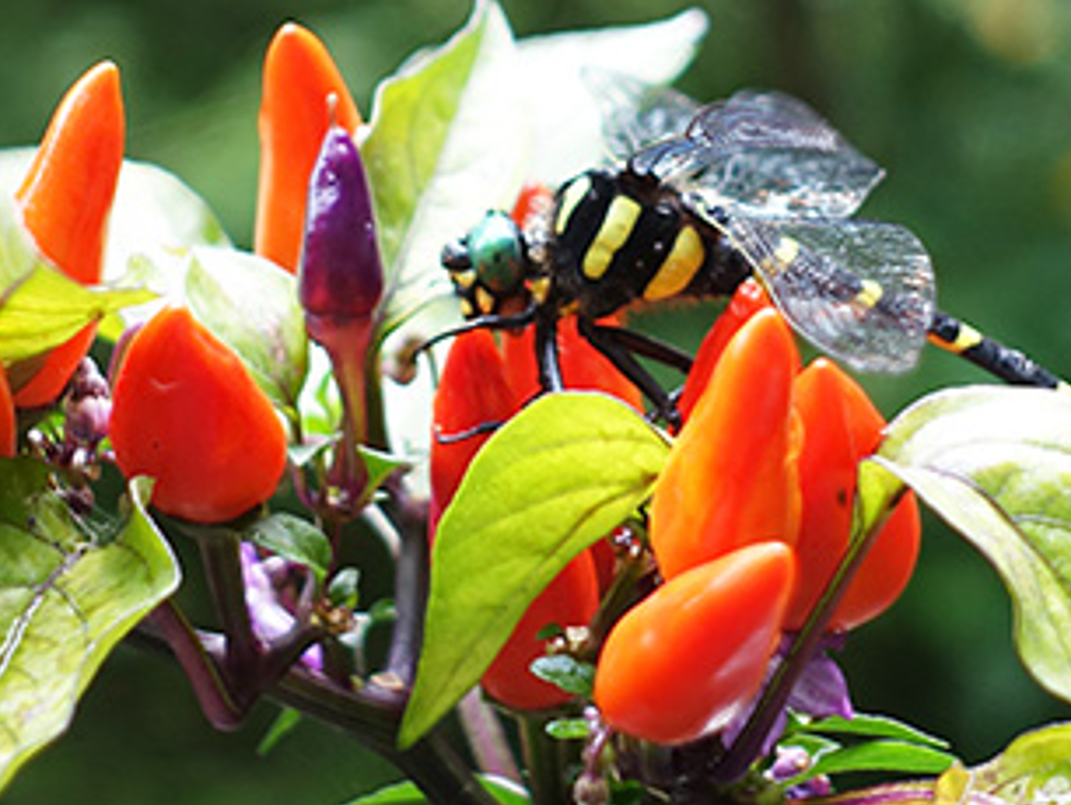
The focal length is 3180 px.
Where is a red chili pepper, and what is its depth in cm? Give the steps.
Position in the image: (75, 204)
Edge pixels: (43, 404), (99, 61)
Size in pixels = √((99 - 43)² + (404 - 61)²) = 348 px
Physical size ≈ 2.6 cm
Depth = focal length × physical size / size in pixels = 3180 × 2.6 / 348 = 23.8 cm
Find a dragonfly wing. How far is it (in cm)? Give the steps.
Position in the image: (841, 281)
Edge pixels: (701, 204), (922, 330)
Size in pixels = √((922 - 701)² + (330 - 204)²) = 254 px
Physical size ≈ 2.0 cm
Depth = focal length × physical size / size in pixels = 3180 × 2.0 / 254 = 25.0 cm
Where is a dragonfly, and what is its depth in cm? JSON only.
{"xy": [810, 274], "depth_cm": 25.2}
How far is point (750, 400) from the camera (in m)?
0.22
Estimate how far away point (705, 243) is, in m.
0.26
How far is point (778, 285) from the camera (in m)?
0.25
